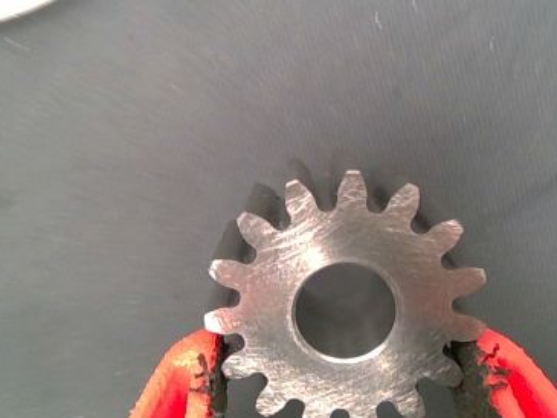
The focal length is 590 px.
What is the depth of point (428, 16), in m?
0.130
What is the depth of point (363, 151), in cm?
13.7
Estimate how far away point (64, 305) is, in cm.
14.8
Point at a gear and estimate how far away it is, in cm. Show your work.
Location: (348, 234)
Edge pixels: (341, 407), (349, 171)
Size in pixels = √((349 − 341)² + (407 − 171)²) = 236 px
Real size ≈ 3.6 cm
Distance = focal length × real size ÷ size in pixels = 590 × 3.6 ÷ 236 = 9.0 cm
